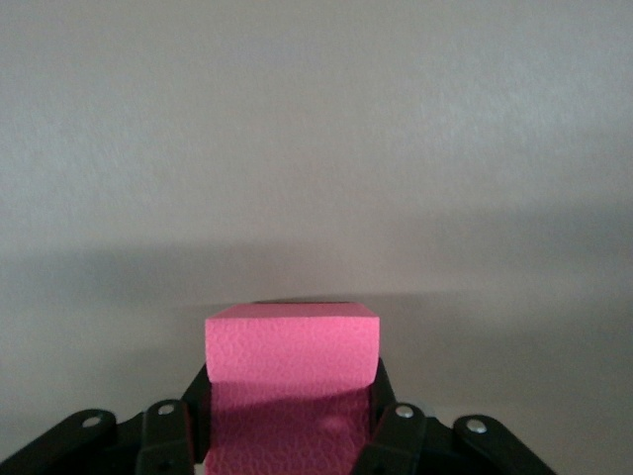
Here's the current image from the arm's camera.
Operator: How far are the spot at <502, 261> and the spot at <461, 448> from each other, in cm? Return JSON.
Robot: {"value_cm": 11.3}
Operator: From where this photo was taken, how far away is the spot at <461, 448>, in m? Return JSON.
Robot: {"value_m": 0.103}
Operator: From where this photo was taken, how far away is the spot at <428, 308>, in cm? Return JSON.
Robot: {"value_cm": 19.5}
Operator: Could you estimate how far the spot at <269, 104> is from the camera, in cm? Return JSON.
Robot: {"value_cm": 18.6}
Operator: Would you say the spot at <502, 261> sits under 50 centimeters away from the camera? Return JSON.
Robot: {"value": true}
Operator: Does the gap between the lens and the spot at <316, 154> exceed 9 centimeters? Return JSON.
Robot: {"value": true}
